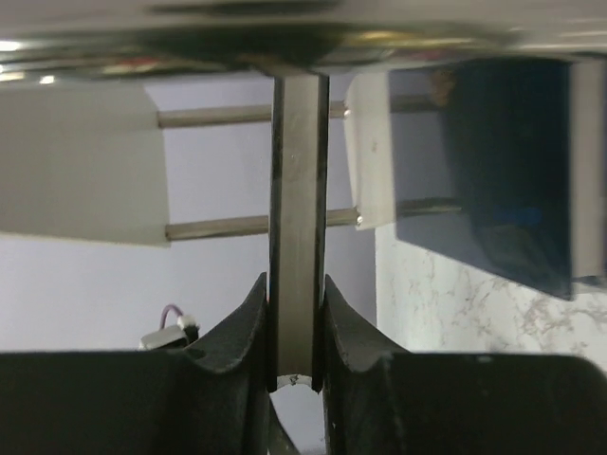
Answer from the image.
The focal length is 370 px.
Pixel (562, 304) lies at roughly 256 millimeters from the camera.
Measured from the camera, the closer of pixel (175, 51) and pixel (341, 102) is pixel (175, 51).
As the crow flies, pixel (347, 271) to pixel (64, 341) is 592 millimeters.
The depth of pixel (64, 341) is 739 millimeters.
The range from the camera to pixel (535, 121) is 116 millimeters.
